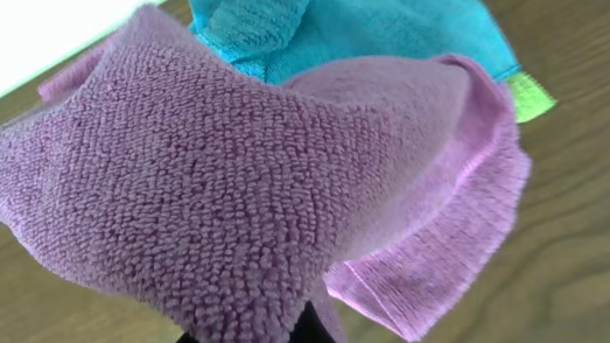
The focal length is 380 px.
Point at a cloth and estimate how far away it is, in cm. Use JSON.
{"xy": [286, 19], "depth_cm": 23.8}
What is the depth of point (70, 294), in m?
0.32
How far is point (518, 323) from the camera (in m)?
0.24
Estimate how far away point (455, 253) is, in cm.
24.0
